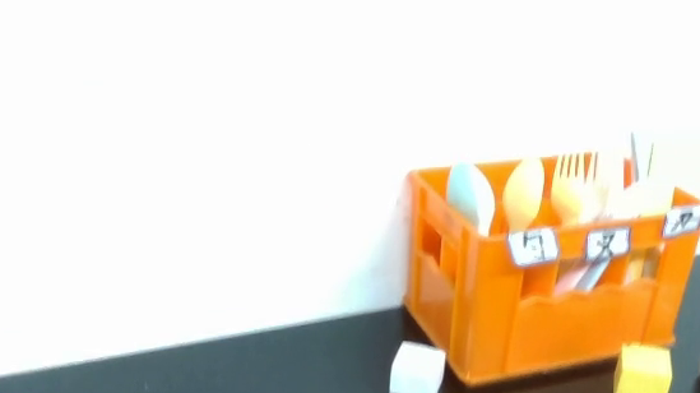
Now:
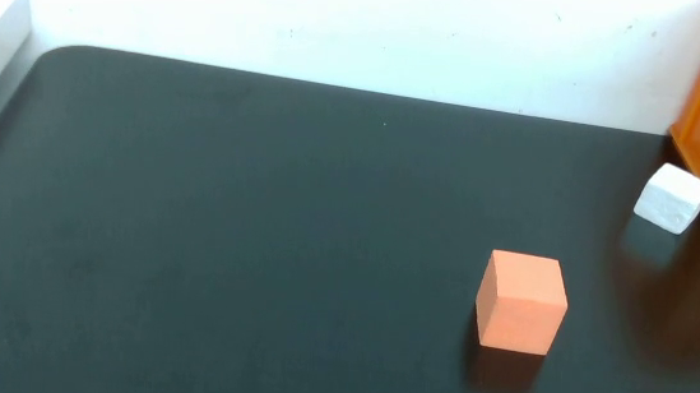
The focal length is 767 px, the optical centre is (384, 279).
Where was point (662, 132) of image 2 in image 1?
[396, 304]
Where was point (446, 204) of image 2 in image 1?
out of view
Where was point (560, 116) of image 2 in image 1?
[309, 317]
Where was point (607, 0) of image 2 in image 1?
[312, 220]
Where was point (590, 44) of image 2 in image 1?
[312, 255]
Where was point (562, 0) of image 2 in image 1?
[275, 230]
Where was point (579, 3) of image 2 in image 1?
[289, 228]
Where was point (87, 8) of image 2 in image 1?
out of view
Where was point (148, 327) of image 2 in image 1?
out of view
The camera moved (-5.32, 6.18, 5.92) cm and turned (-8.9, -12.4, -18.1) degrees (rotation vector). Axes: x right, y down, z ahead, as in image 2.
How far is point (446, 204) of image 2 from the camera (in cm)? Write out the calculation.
Match in image 1: out of view, so can't triangulate
Depth ≈ 50.4 cm
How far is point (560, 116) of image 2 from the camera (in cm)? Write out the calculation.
Match in image 1: (309, 317)
Lens distortion: small
Corrected for the turn = (309, 317) rotated by (8.9, 12.4, 18.1) degrees = (484, 200)
Shift in y = 200 - 116 = 84 px
Pixels from centre = 200 - 279 = -79 px
Depth = (focal length · move down - pixels from centre · move ahead) / shift = (767 · 6.18 - (-79) · 5.92) / 84 = (4740.06 - (-467.68)) / 84 = 5207.74 / 84 = 62.0 cm
